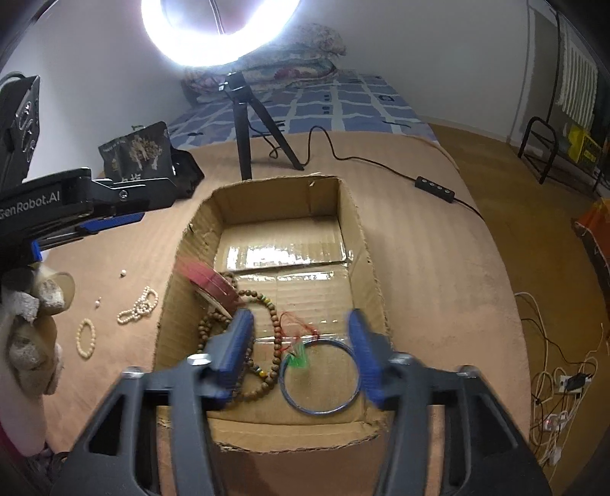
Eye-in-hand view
### Verify: the point at (343, 370) has smaller depth from the camera than the point at (105, 326). True or false?
true

### How far does the camera sit from the point at (222, 422) (cm)?
16 centimeters

### Check if the point at (368, 87) is closer to camera than the point at (386, 275). True or false?
false

### dist the point at (343, 370) to the point at (395, 324) (cm)?
7 centimeters

### Need depth of the point at (395, 324) from the camera. Give it in cm.
21 centimeters

